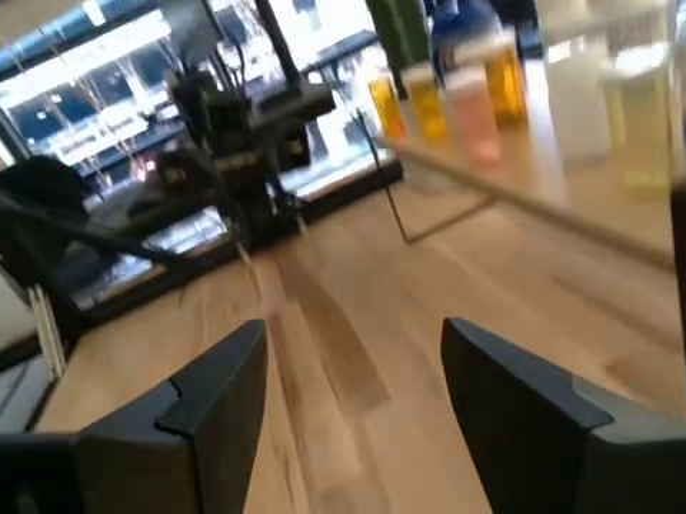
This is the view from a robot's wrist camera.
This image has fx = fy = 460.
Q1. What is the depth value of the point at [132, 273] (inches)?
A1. approx. 33.3 in

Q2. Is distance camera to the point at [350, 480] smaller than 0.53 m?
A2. yes

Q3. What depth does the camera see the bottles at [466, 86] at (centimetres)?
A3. approx. 30.4 cm

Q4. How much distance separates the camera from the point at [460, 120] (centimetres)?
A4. approx. 32.2 cm

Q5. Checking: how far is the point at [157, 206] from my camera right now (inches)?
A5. approx. 42.6 in

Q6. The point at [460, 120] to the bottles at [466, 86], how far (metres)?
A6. approx. 0.024 m

